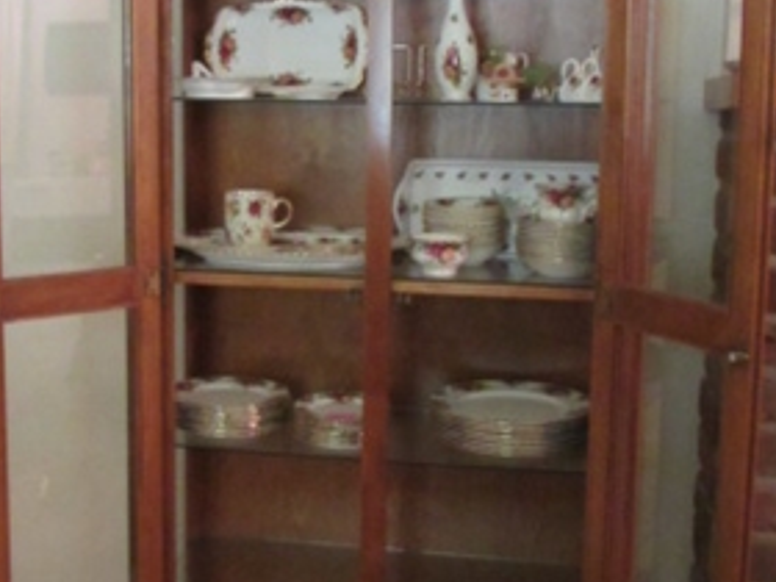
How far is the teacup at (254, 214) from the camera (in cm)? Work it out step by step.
Opposite edges: (223, 218), (292, 218)
Real span: about 12.4 cm
Span in pixels = 292 - 223 = 69 px
Focal length: about 1010 px
Depth = focal length * real span / span in pixels = 1010 * 12.4 / 69 = 181.5 cm
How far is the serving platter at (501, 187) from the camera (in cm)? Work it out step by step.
Opposite edges: (392, 206), (596, 164)
Real span: about 38.0 cm
Span in pixels = sqrt((596 - 392)^2 + (206 - 164)^2) = 208 px
Depth = focal length * real span / span in pixels = 1010 * 38.0 / 208 = 184.5 cm
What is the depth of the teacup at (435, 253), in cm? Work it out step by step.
Opposite edges: (410, 256), (466, 256)
Real span: about 9.4 cm
Span in pixels = 466 - 410 = 56 px
Depth = focal length * real span / span in pixels = 1010 * 9.4 / 56 = 169.5 cm
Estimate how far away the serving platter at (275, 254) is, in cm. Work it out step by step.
Opposite edges: (177, 249), (365, 249)
Real span: about 32.9 cm
Span in pixels = 365 - 177 = 188 px
Depth = focal length * real span / span in pixels = 1010 * 32.9 / 188 = 176.8 cm
